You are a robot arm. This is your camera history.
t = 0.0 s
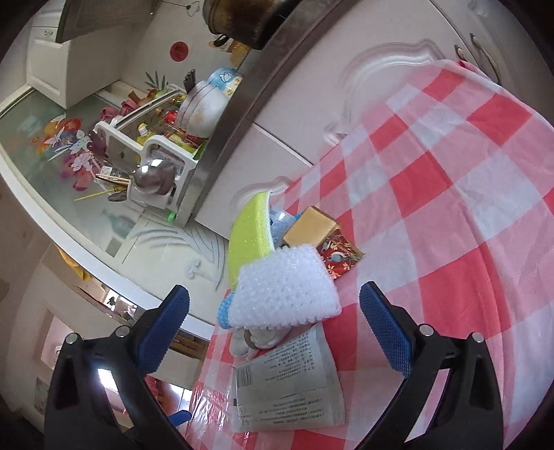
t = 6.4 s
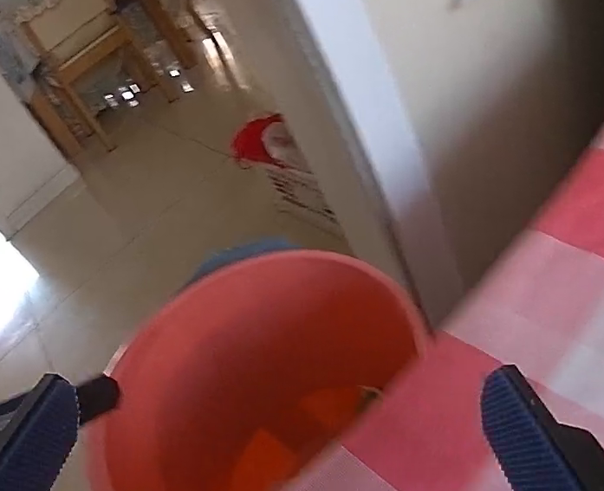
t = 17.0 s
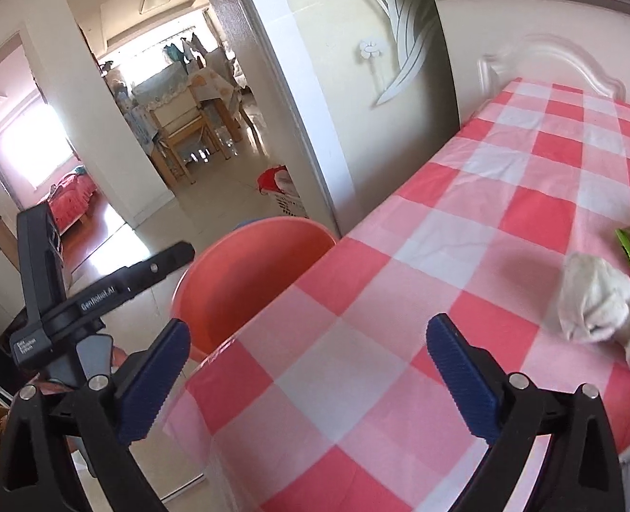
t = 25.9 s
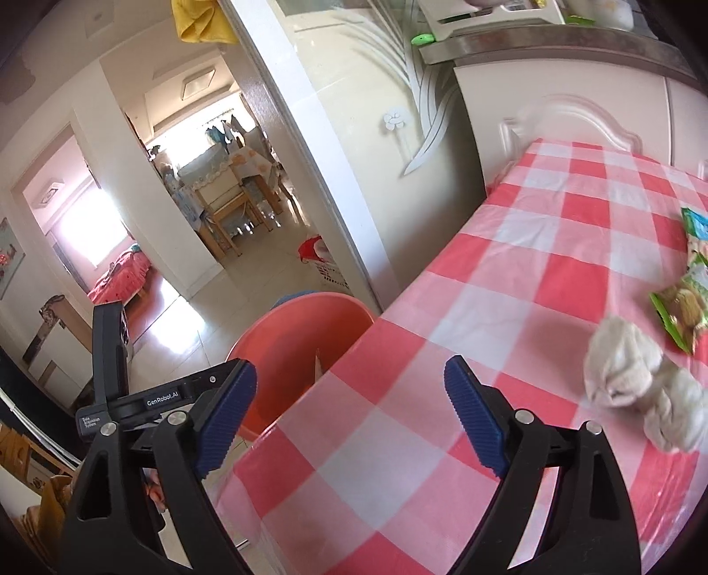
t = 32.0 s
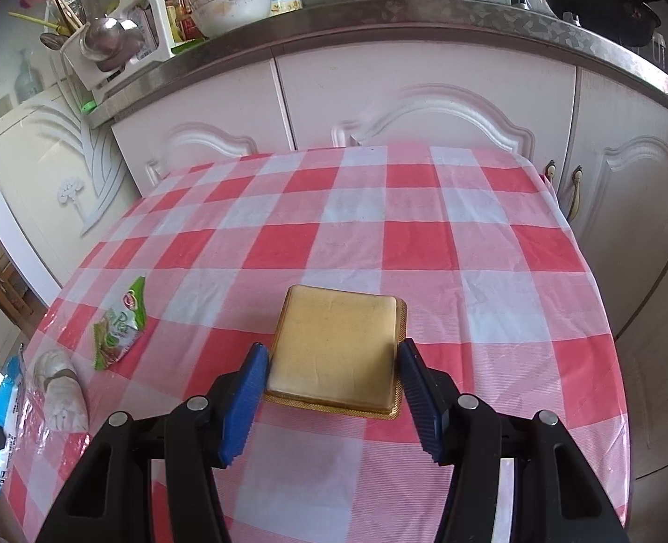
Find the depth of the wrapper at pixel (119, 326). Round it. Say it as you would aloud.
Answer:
Sixteen centimetres.
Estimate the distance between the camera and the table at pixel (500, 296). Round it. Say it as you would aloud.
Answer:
Sixteen centimetres.
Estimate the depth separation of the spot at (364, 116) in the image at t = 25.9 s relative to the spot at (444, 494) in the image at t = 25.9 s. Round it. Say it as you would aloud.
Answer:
Twenty-nine centimetres.
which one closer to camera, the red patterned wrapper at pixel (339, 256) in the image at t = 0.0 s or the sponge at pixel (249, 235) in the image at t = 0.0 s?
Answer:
The red patterned wrapper.
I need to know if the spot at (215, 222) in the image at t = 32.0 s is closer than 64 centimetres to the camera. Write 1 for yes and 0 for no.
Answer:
1
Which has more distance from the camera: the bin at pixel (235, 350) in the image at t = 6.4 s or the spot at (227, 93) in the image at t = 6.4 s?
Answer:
The spot at (227, 93) in the image at t = 6.4 s.
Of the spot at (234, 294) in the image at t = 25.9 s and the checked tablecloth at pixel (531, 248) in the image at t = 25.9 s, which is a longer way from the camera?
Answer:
The spot at (234, 294) in the image at t = 25.9 s.
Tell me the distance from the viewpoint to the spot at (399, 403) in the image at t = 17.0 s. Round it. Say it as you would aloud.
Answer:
Thirteen centimetres.
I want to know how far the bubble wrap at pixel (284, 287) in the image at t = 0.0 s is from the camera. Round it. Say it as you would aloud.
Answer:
Fifteen centimetres.
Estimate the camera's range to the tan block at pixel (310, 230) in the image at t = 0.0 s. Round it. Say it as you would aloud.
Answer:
Twenty-five centimetres.
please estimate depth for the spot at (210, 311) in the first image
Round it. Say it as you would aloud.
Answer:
Sixty-four centimetres.
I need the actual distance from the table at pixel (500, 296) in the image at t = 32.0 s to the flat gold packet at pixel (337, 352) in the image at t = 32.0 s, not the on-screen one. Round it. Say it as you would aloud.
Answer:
Eleven centimetres.
